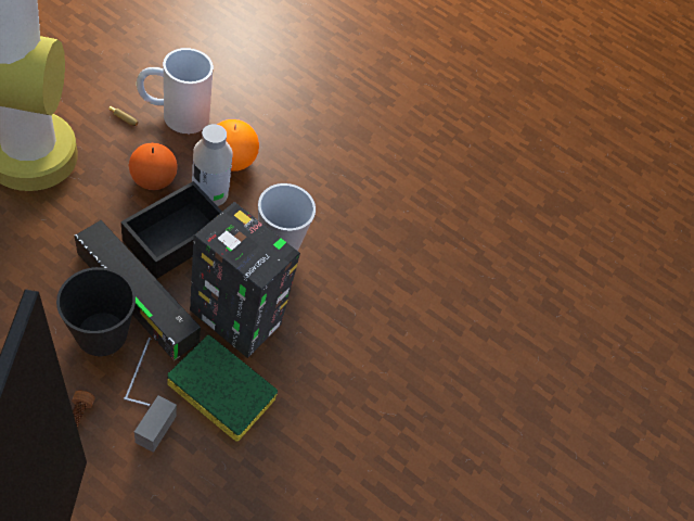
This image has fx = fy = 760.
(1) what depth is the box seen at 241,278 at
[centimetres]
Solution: 80.4
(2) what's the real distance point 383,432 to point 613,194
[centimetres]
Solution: 56.3
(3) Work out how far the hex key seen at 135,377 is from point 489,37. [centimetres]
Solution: 85.8
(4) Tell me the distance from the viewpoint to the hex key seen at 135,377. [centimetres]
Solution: 88.8
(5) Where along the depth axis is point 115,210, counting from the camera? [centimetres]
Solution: 100.6
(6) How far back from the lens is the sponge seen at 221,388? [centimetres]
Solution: 87.7
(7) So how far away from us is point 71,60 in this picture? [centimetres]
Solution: 112.8
